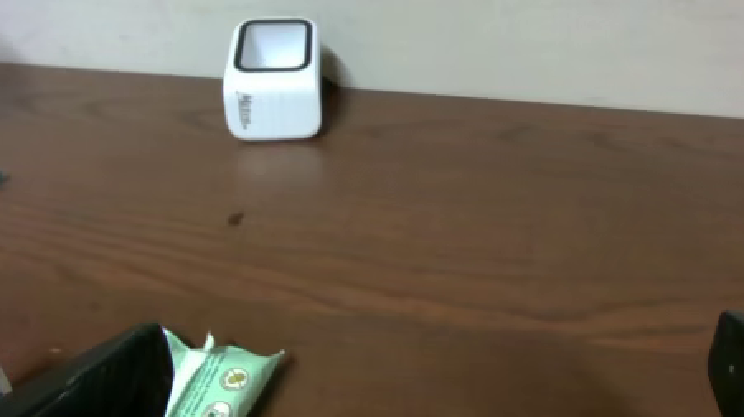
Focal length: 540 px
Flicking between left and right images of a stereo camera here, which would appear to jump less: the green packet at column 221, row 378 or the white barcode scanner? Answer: the white barcode scanner
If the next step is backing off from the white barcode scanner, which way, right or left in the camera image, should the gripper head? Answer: right
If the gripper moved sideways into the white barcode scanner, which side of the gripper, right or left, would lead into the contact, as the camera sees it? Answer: left
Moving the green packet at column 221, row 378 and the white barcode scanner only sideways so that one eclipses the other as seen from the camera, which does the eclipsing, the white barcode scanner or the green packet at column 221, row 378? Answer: the green packet
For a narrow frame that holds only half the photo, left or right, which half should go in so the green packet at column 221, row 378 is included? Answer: left
